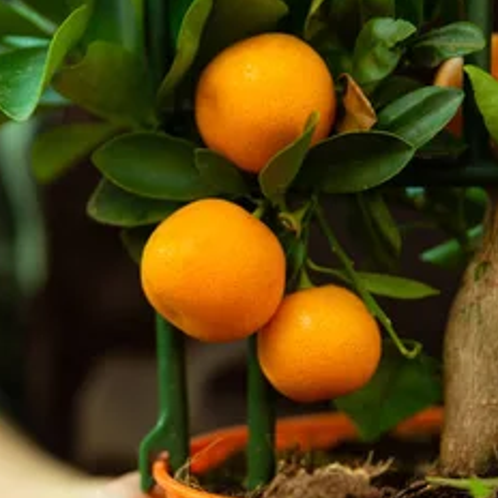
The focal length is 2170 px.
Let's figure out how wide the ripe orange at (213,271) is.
It measures about 1.3 inches.
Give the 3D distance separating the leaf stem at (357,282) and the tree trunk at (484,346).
My estimate is 1.5 inches.
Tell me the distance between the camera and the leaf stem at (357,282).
It's roughly 21.6 inches from the lens.
